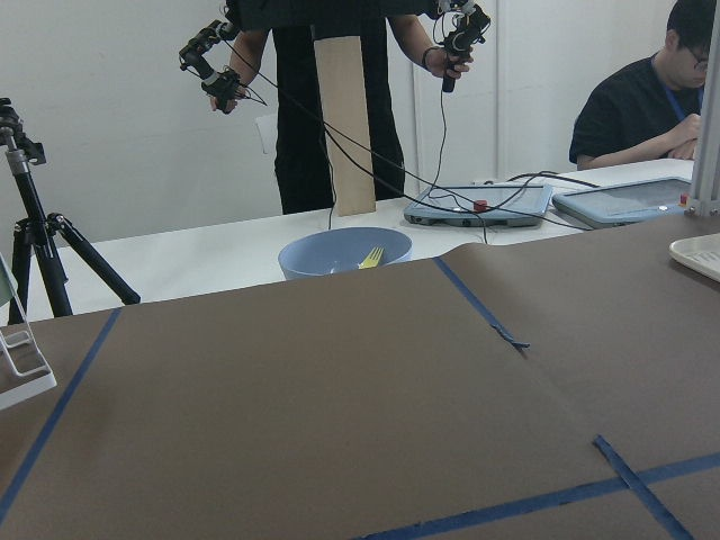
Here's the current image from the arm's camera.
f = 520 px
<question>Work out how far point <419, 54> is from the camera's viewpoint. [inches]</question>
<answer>59.8 inches</answer>
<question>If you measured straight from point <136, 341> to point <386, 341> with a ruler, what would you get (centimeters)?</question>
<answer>26.5 centimeters</answer>
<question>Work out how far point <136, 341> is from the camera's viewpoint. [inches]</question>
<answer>21.6 inches</answer>
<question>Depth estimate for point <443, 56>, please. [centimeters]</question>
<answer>139.8 centimeters</answer>
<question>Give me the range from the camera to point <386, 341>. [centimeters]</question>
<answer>49.7 centimeters</answer>
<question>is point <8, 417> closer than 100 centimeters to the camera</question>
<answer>yep</answer>
